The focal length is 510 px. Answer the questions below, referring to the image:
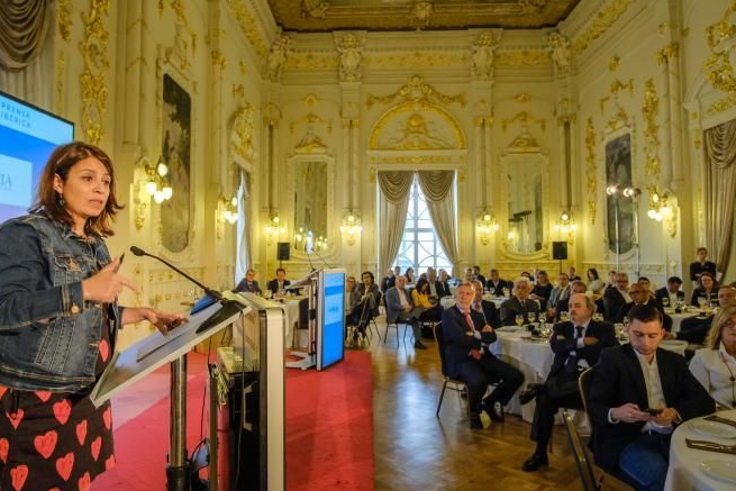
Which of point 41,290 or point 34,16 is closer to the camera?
point 41,290

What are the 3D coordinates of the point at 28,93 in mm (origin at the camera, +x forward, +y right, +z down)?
(4459, -3062, -1369)

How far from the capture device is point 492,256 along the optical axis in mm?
13282

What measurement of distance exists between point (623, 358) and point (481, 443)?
1.73 meters

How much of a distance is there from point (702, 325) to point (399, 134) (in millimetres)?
9357

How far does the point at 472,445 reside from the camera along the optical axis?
4.10 metres

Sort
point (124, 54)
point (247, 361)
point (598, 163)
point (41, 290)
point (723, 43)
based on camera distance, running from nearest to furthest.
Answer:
point (41, 290) < point (247, 361) < point (124, 54) < point (723, 43) < point (598, 163)

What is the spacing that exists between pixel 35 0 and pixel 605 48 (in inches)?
448

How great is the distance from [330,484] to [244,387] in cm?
169

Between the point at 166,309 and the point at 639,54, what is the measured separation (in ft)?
33.1

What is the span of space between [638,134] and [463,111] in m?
4.36

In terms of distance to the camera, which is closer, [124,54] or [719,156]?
[124,54]

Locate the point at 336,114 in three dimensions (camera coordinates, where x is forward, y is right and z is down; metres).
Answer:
(13.53, -0.85, -3.49)

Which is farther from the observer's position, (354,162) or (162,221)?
(354,162)

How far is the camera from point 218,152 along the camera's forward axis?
903 cm

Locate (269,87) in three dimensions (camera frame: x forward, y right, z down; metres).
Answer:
(13.20, -2.59, -4.14)

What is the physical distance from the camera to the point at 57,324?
53.4 inches

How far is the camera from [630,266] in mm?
10935

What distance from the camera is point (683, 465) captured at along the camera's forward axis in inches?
75.6

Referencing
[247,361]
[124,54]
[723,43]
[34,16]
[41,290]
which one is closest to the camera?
[41,290]

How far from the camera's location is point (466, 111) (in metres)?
13.6

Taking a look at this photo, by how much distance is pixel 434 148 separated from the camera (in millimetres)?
13598

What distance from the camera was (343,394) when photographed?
16.8ft
